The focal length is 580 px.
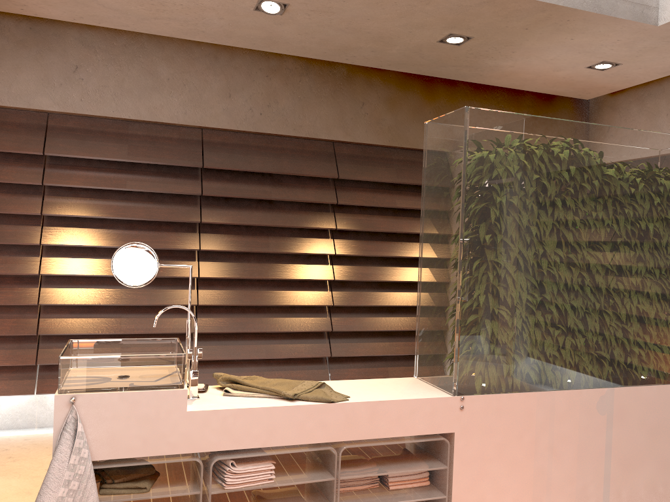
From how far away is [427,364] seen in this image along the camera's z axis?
261cm

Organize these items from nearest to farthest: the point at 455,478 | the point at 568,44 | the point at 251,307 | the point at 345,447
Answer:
the point at 345,447, the point at 455,478, the point at 568,44, the point at 251,307

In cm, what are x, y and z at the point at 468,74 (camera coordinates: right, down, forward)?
(98, -129, 425)

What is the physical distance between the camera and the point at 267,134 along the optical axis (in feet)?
13.9

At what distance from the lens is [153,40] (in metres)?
3.91

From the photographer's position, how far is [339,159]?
4364 millimetres

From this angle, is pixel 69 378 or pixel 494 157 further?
pixel 494 157

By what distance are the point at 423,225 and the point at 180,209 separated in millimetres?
1935

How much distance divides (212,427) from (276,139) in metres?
2.63

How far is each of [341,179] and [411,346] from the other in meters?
1.41

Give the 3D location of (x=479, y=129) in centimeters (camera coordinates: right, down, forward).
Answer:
(60, -51, 241)

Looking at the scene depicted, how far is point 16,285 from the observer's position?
3.65 m

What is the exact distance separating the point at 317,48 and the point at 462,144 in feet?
5.85

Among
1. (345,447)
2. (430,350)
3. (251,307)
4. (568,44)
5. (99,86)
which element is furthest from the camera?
(251,307)

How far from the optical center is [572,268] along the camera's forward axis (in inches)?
102

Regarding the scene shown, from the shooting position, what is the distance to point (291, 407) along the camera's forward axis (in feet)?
7.13

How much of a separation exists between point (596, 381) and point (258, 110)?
9.20ft

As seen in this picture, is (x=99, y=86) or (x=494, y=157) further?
(x=99, y=86)

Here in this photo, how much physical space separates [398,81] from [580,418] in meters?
2.87

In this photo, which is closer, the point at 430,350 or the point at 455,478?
the point at 455,478

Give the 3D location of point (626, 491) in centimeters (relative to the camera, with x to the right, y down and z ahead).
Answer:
(137, 113, 272)

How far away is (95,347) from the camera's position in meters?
2.26

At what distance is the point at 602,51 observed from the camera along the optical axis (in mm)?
3645
